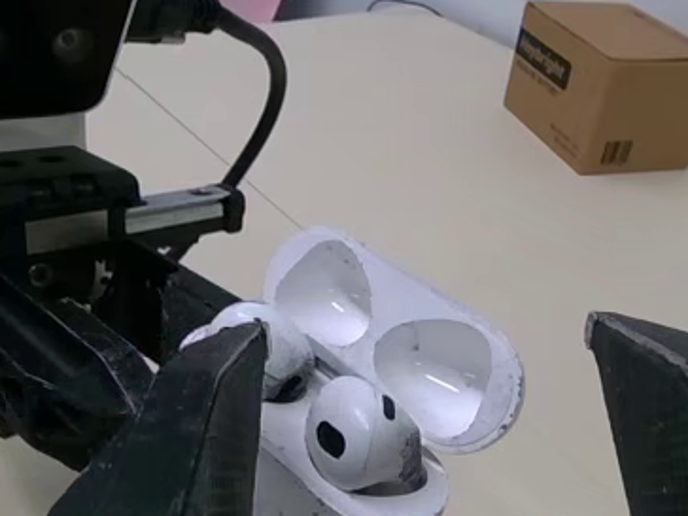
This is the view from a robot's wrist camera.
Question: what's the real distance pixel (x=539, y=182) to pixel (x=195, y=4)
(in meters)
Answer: It comes to 0.407 m.

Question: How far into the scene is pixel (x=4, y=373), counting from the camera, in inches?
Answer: Looks like 5.2 in.

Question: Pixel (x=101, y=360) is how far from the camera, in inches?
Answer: Somewhere near 4.6 in.

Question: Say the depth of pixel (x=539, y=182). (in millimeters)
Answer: Somewhere near 554 mm.

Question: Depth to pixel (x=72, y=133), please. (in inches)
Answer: Around 7.3 in.

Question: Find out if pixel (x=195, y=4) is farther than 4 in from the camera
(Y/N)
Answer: Y

